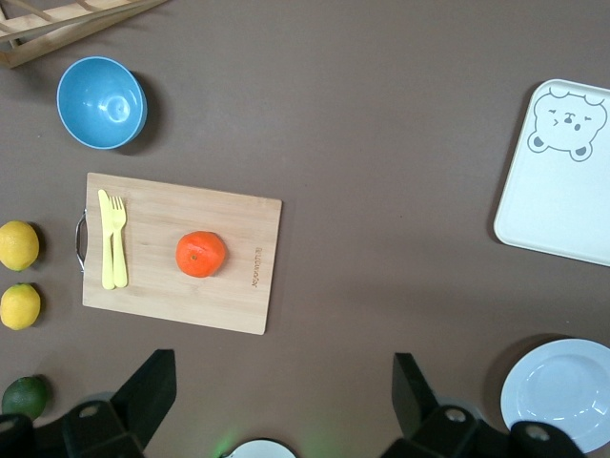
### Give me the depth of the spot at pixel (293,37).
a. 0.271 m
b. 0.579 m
b

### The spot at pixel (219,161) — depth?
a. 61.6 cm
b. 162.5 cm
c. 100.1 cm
a

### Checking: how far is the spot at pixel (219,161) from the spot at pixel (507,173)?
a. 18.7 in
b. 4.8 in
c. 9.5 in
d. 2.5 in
a

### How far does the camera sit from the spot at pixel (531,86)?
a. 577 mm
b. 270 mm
a

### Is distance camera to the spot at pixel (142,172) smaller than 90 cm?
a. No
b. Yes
b

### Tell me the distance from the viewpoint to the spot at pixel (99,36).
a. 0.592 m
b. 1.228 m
a

